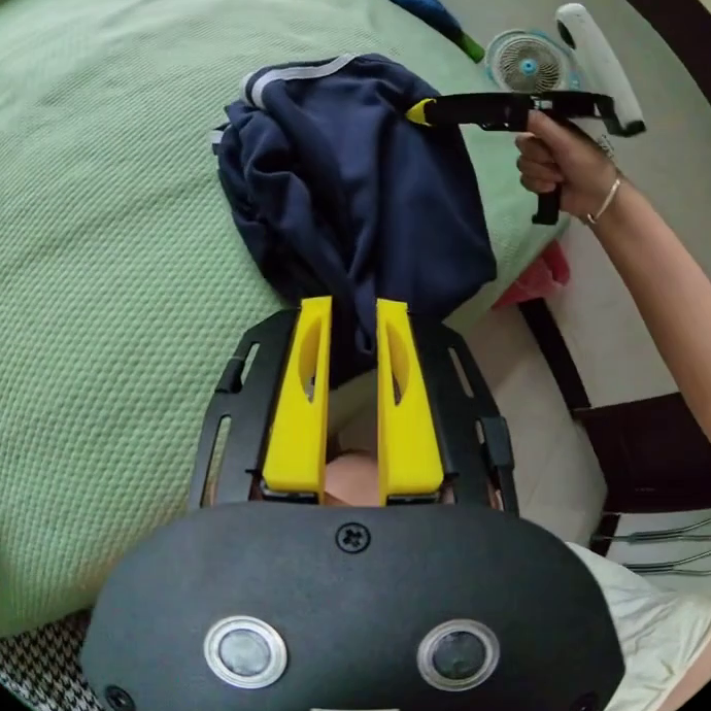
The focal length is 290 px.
Estimate the distance from the camera to the point at 456,512. Answer in inches. Format: JSON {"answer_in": 2.2}
How far from the camera would you say the point at 225,126 is? Answer in inches. Format: JSON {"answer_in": 8.6}
How much farther away does the point at 576,376 sit than the point at 213,281? Answer in inches. Format: JSON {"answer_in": 45.1}
depth of the point at 610,325
Answer in inches. Format: JSON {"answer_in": 42.5}
Tell me the distance from the camera to the point at 478,309. Answer in inches. Format: JSON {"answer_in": 16.2}
Measure how far the point at 133,206 and the point at 610,325 are from each other. Answer in inches. Format: JSON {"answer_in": 66.6}
